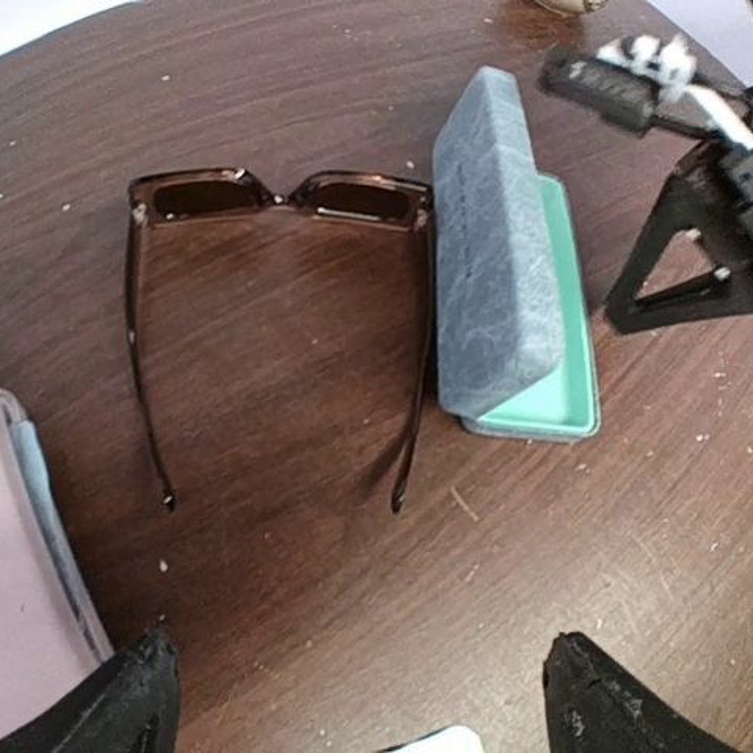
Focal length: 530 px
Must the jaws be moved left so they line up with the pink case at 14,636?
yep

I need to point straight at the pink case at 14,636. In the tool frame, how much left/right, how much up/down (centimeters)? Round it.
12 left and 5 down

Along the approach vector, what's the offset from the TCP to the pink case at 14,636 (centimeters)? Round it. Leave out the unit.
3

